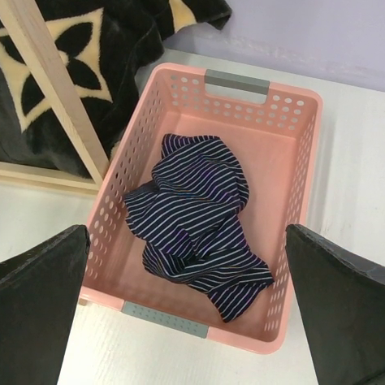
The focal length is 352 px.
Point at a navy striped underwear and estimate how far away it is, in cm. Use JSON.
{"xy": [196, 215], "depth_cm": 34.9}
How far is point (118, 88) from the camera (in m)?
0.42
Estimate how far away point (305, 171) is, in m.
0.38
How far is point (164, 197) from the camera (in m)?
0.35
